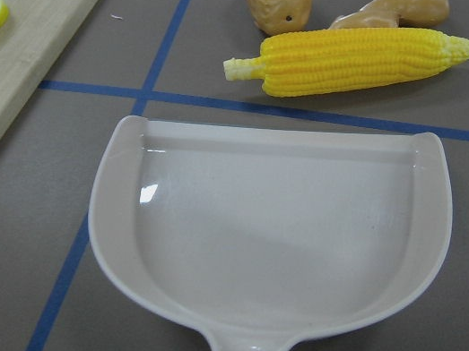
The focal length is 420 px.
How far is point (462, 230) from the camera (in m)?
0.289
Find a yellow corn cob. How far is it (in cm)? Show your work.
Location: (325, 61)
Edges: (347, 29), (353, 88)
Size in the image = √((353 - 347)² + (88 - 29)²) = 59 px
Physical size ≈ 4.7 cm
Distance from the camera = focal length · physical size / size in the image = 420 · 4.7 / 59 = 33.5 cm
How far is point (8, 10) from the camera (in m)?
0.395
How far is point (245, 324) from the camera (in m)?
0.255
